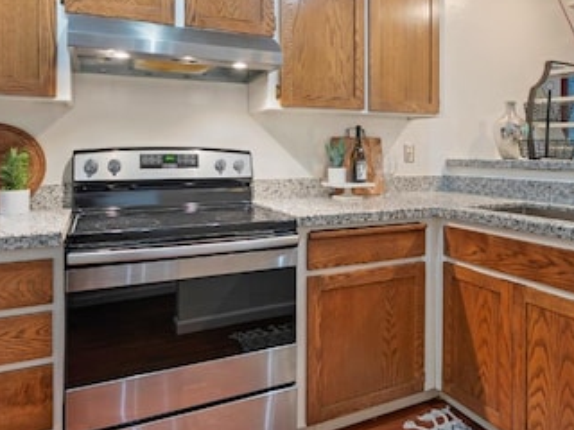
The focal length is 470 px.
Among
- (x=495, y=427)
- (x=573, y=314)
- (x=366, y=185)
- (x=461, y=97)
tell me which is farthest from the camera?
(x=461, y=97)

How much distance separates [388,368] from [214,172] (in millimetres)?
1174

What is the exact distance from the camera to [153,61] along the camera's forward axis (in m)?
1.94

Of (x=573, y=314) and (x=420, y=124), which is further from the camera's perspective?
(x=420, y=124)

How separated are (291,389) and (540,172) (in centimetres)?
160

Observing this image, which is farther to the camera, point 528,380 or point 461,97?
point 461,97

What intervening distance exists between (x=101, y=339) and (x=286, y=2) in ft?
4.91

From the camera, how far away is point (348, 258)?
1.96m

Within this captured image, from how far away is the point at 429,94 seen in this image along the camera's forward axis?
2.36m

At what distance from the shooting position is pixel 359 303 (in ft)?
6.59

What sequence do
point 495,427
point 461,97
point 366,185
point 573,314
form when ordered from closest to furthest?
1. point 573,314
2. point 495,427
3. point 366,185
4. point 461,97

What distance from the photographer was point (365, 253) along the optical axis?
1.99 meters

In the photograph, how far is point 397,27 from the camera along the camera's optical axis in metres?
2.23

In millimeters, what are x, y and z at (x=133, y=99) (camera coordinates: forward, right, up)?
(2136, -671, 528)

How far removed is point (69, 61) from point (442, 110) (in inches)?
73.7

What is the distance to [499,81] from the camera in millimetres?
2917

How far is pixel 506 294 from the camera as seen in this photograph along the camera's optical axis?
1.80 metres

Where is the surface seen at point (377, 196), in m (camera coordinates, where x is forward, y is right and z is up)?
(2.53, 0.51, 0.11)

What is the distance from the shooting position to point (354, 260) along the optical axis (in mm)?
1975

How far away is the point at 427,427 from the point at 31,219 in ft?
5.79

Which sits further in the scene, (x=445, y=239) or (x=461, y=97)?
(x=461, y=97)

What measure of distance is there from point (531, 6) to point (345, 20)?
172cm

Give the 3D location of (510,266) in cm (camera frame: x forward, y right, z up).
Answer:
(177, 87, -19)
